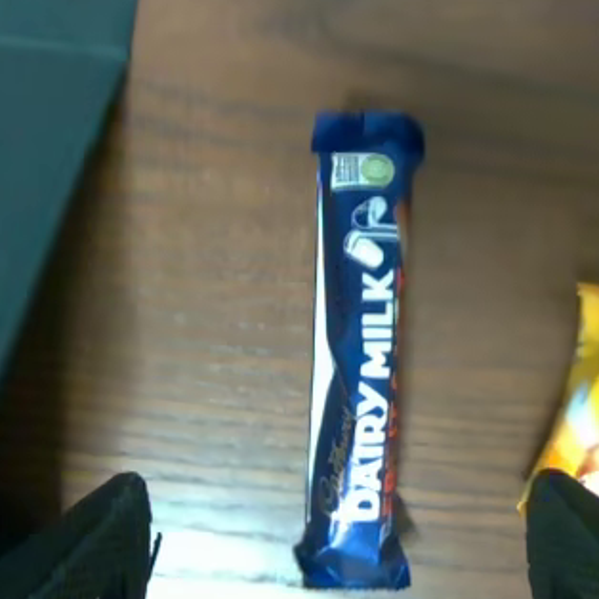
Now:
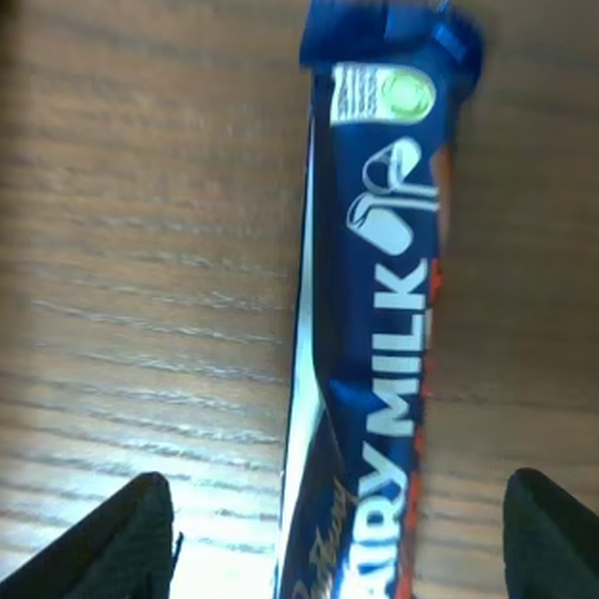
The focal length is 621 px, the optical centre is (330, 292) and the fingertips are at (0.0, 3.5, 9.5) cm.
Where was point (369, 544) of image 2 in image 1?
[365, 445]
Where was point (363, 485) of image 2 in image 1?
[360, 408]
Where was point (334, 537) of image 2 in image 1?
[344, 442]
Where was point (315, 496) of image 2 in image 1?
[331, 421]
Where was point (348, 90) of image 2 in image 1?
[341, 168]
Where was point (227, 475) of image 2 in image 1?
[272, 420]
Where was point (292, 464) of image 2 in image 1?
[315, 408]
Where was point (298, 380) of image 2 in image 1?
[317, 352]
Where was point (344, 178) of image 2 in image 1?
[341, 221]
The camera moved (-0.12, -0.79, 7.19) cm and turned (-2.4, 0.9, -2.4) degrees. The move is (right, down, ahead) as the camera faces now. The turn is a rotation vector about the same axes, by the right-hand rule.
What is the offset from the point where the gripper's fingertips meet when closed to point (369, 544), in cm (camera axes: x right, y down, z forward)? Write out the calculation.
Match in image 1: (365, 445)
Lens distortion: small
With the camera's turn undone = (365, 445) rotated by (2.4, -0.9, 2.4) degrees = (349, 419)
Parallax in y = 419 - 544 = -125 px
Pixels from centre = 419 - 292 = 127 px
Depth = (focal length * move down - pixels from centre * move ahead) / parallax = (621 * (-0.79) - 127 * 7.19) / (-125) = (-490.59 - 913.13) / (-125) = -1403.72 / (-125) = 11.2 cm
Right of the camera = (x - centre x) * depth / focal length = (369 - 330) * 11.2 / 621 = 0.7 cm
Down from the camera = (y - centre y) * depth / focal length = (544 - 292) * 11.2 / 621 = 4.5 cm
Offset = (right, down, depth) - fingertips = (0.7, 4.5, 11.2) - (0.0, 3.5, 9.5) = (0.7, 1.0, 1.7) cm
If I closed now, would that point be between the fingertips? maybe
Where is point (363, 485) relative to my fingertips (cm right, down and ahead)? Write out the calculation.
Match in image 1: (360, 408)
Lens distortion: small
With the camera's turn undone = (360, 408) rotated by (2.4, -0.9, 2.4) degrees = (346, 382)
Parallax in y = 382 - 485 = -103 px
Pixels from centre = 382 - 292 = 90 px
Depth = (focal length * move down - pixels from centre * move ahead) / parallax = (621 * (-0.79) - 90 * 7.19) / (-103) = (-490.59 - 647.1) / (-103) = -1137.69 / (-103) = 11.0 cm
Right of the camera = (x - centre x) * depth / focal length = (363 - 330) * 11.0 / 621 = 0.6 cm
Down from the camera = (y - centre y) * depth / focal length = (485 - 292) * 11.0 / 621 = 3.4 cm
Offset = (right, down, depth) - fingertips = (0.6, 3.4, 11.0) - (0.0, 3.5, 9.5) = (0.6, -0.1, 1.5) cm
If I closed now, would that point be between the fingertips? maybe
